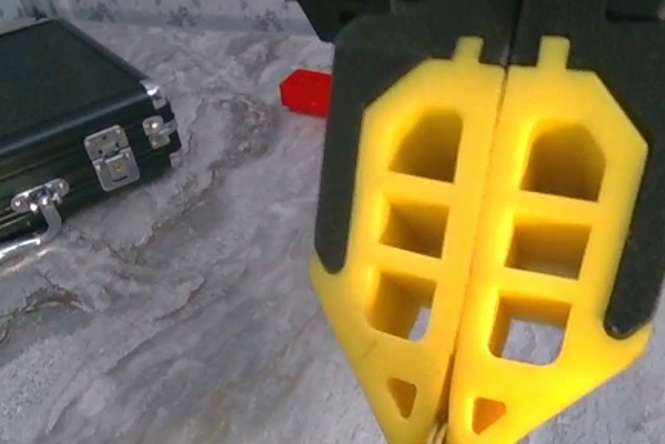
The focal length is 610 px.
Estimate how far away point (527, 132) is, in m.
0.082
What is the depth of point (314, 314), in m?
0.339
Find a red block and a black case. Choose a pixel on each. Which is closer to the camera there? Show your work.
Red block: at (306, 91), depth ≈ 49.1 cm
Black case: at (29, 108), depth ≈ 39.3 cm
Comparison: 39.3 < 49.1
Closer to the camera: black case
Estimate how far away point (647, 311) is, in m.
0.080
